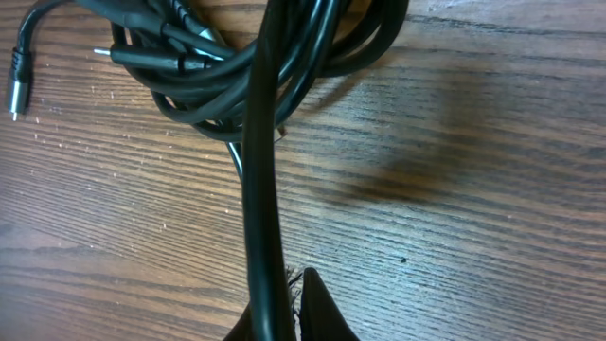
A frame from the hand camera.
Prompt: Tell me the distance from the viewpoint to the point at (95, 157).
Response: roughly 16.6 cm

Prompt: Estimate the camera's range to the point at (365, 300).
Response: roughly 13.0 cm

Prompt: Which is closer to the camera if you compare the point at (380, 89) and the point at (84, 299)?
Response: the point at (380, 89)

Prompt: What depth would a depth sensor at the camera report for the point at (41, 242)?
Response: roughly 21.4 cm

